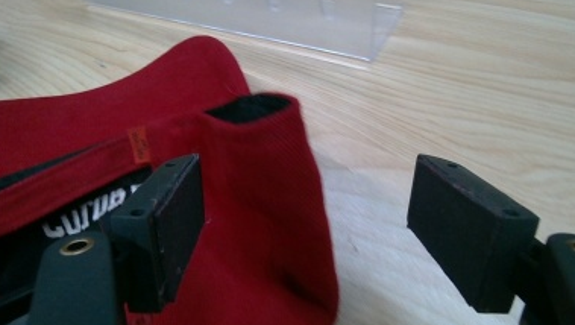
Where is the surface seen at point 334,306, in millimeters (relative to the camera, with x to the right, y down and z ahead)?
(19, 57, 132)

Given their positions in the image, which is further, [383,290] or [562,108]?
[562,108]

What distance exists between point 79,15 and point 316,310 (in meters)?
0.344

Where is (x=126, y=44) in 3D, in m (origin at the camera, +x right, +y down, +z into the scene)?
(-0.134, -0.098, 0.271)

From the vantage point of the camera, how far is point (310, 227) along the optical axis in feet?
0.379

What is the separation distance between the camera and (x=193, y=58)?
0.228 m

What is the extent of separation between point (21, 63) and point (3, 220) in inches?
7.63

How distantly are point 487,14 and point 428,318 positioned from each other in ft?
0.687

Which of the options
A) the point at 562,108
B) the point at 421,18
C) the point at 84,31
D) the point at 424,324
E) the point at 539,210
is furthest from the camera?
the point at 84,31

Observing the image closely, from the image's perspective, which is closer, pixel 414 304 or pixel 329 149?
pixel 414 304

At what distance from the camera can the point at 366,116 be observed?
0.193 metres

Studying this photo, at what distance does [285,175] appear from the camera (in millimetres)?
111

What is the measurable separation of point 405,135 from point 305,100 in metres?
0.063

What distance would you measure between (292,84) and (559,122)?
0.485 ft

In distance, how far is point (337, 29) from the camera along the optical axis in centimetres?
21.0

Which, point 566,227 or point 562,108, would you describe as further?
point 562,108

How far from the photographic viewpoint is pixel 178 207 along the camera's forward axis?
8.1cm

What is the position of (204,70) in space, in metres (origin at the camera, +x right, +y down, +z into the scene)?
(-0.057, -0.062, 0.221)

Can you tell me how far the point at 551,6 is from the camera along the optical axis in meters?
0.225

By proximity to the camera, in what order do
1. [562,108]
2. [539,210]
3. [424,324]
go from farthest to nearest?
1. [562,108]
2. [539,210]
3. [424,324]

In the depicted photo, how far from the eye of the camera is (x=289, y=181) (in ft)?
0.366

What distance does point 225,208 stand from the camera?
14.6 centimetres

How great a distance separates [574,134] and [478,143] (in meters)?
0.046
